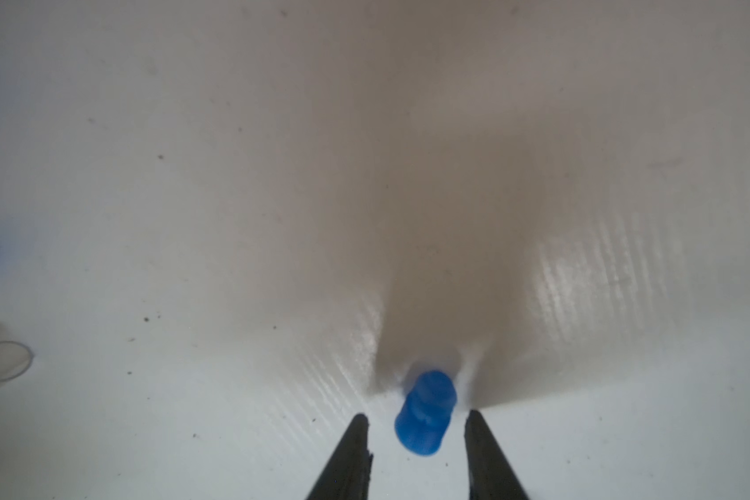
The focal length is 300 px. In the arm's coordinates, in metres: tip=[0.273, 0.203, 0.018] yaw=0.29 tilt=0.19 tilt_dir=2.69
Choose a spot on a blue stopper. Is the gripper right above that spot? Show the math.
Blue stopper: at (428, 404)
Spot straight below the gripper: (412, 431)
Offset right in the image ≈ 0.005 m
Offset up in the image ≈ 0.009 m
Image right, in the arm's axes = (cos(yaw), sin(yaw)) = (cos(0.29), sin(0.29)) = (0.958, 0.286)
Image up, in the arm's axes = (-sin(yaw), cos(yaw)) = (-0.286, 0.958)
Move = offset right × image right + offset up × image up = 0.005 × (0.958, 0.286) + 0.009 × (-0.286, 0.958) = (0.002, 0.010) m
New position = tip + move = (0.273, 0.203) + (0.002, 0.010) = (0.275, 0.213) m
Length of the move = √(0.002² + 0.010²) = 0.010 m
Lined up (within 0.02 m)? 0.010 < 0.02, so yes
